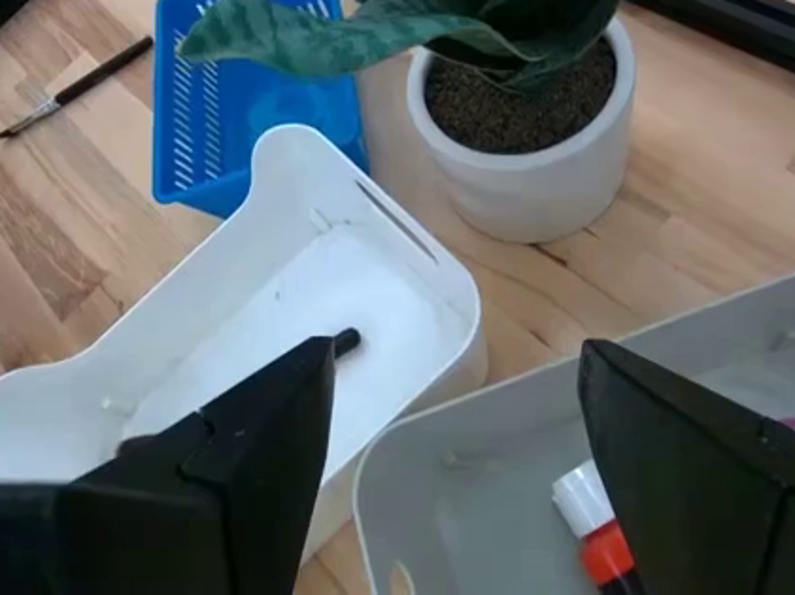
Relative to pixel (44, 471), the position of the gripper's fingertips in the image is higher.
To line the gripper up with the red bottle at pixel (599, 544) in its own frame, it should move 6 centimetres right and 12 centimetres down.
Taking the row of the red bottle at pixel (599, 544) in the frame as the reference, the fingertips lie above it.
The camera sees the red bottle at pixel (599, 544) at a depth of 22 centimetres.
